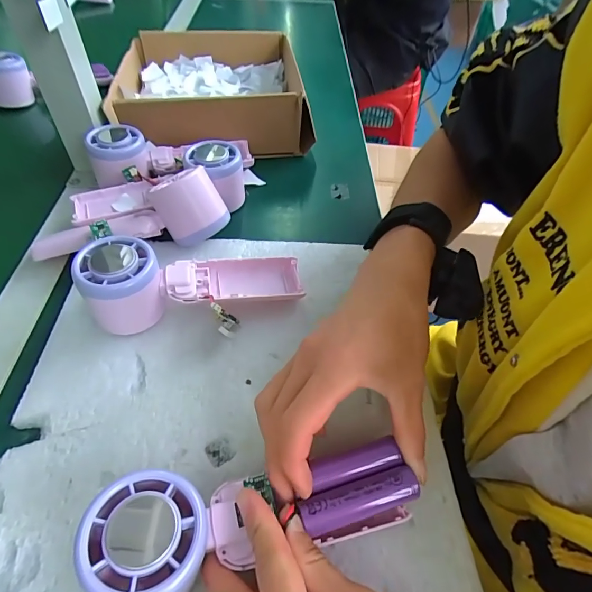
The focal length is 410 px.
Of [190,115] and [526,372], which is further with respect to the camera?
[190,115]

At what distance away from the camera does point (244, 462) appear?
0.252 metres

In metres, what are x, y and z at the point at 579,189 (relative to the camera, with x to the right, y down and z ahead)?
(0.153, -0.058, 0.219)

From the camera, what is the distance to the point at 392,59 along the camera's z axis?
1220 millimetres

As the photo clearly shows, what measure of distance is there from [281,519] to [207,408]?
10.0 centimetres

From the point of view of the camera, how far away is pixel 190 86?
0.529 meters

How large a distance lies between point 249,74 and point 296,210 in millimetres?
257

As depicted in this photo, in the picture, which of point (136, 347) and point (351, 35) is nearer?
point (136, 347)

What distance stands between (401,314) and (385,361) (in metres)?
0.033

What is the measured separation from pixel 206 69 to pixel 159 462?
1.675 ft

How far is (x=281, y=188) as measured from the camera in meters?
0.461

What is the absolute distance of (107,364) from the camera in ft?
0.969

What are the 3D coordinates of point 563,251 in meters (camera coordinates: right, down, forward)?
(0.151, -0.025, 0.229)

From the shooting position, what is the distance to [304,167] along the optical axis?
0.490m

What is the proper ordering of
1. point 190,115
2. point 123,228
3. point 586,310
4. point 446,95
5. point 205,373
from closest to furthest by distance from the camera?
1. point 586,310
2. point 205,373
3. point 123,228
4. point 190,115
5. point 446,95

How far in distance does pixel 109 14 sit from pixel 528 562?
3.644 ft

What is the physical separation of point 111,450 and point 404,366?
18.8 centimetres

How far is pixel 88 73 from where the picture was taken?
40.5 cm

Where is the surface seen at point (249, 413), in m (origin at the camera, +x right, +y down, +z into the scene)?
(-0.032, 0.080, 0.276)

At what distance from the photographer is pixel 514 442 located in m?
0.244

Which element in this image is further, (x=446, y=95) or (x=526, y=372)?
(x=446, y=95)

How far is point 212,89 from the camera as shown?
1.711ft

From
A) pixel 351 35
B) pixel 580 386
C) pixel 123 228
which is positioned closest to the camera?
pixel 580 386
